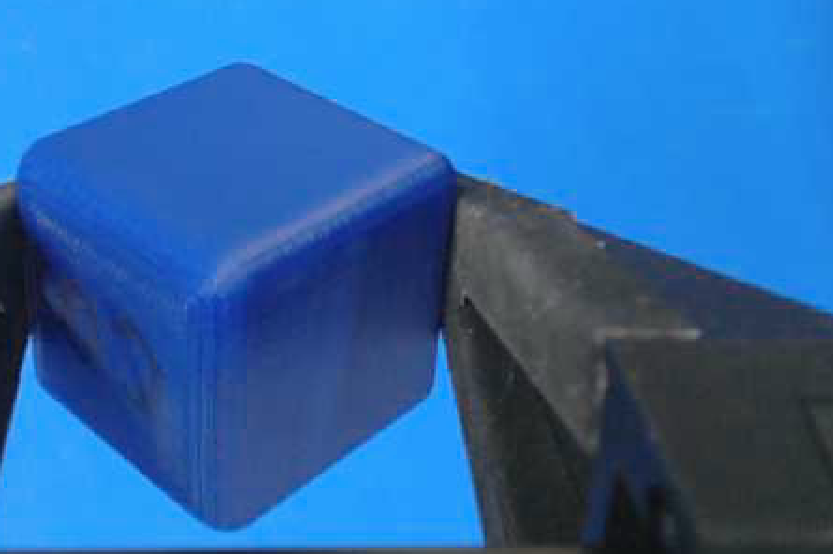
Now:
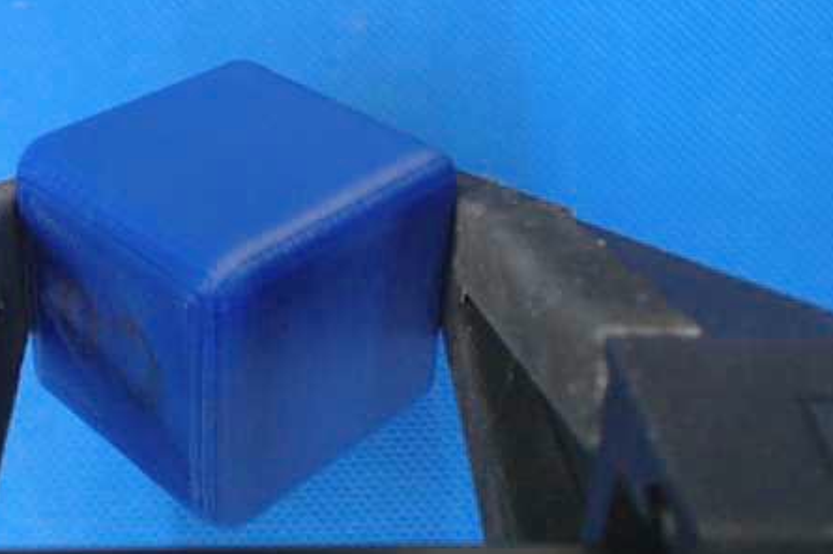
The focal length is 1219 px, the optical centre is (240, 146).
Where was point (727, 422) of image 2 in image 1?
on the gripper
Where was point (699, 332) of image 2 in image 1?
on the gripper
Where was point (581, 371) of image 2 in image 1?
on the gripper
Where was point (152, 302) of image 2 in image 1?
moved
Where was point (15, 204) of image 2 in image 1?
on the gripper
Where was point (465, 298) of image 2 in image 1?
on the gripper
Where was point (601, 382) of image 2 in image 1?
on the gripper
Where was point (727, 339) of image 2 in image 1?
on the gripper
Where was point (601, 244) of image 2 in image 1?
on the gripper
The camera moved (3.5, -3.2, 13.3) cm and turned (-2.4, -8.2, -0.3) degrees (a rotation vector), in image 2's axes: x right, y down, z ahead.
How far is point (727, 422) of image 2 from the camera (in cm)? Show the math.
Match in image 1: it moves with the camera, so can't triangulate
Depth by eye: about 8.1 cm
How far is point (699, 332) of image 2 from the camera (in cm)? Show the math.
Match in image 1: it moves with the camera, so can't triangulate
Depth by eye: about 9.4 cm
